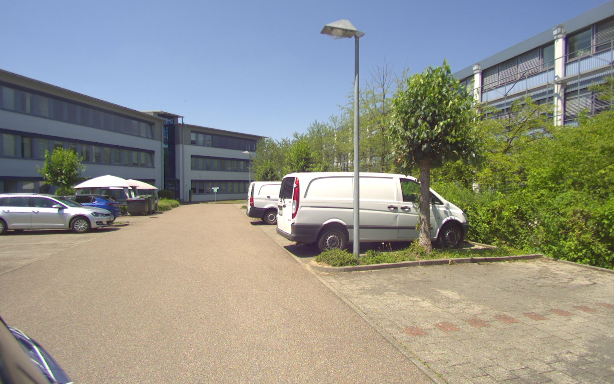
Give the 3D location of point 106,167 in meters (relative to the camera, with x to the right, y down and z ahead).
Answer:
(-19.25, -2.30, 31.83)

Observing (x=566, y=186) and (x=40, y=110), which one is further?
(x=40, y=110)

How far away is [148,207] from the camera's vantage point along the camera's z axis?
22666 mm

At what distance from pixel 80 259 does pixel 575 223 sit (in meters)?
10.7

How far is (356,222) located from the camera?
645 centimetres

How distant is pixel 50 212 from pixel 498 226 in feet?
48.9

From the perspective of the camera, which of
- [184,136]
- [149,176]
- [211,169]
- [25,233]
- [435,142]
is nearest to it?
[435,142]

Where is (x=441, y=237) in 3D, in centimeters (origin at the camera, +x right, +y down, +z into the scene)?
(330, 108, 821)

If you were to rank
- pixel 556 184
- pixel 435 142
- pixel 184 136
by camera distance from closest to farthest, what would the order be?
1. pixel 435 142
2. pixel 556 184
3. pixel 184 136

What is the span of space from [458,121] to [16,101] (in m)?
30.0

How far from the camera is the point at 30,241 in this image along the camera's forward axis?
10.3 metres

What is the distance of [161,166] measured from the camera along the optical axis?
3982 centimetres

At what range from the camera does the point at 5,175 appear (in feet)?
75.8

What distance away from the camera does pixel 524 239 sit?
8.05m

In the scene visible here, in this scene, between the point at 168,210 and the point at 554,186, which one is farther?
the point at 168,210

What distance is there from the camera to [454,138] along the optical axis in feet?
20.1

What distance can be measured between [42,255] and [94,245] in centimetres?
139

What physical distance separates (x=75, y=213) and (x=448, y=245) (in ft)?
42.0

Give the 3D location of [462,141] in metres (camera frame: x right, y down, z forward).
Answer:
(3.14, -0.98, 6.75)

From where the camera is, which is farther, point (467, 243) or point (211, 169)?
point (211, 169)

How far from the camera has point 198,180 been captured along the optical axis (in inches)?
1770

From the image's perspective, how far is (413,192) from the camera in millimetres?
6888

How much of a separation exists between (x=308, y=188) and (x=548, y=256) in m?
5.24
